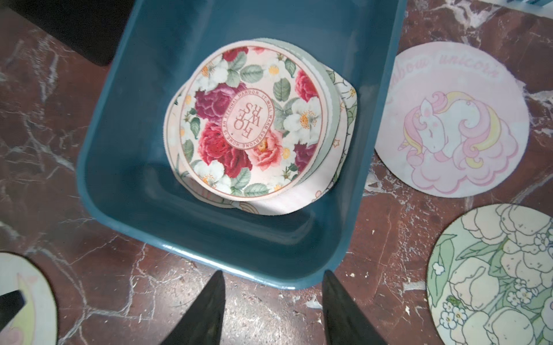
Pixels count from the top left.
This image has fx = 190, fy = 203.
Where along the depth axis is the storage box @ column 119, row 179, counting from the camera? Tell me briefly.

About 8.0 inches from the camera.

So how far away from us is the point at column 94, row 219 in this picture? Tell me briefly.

It's 9.6 inches away.

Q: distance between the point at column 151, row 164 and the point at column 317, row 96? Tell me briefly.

The distance is about 8.3 inches.

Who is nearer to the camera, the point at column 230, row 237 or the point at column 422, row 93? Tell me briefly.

The point at column 230, row 237 is nearer the lens.

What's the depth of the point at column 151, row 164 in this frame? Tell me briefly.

9.4 inches, roughly.

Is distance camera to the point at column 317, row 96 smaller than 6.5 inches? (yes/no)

No.

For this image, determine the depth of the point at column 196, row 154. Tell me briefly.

Approximately 8.9 inches.

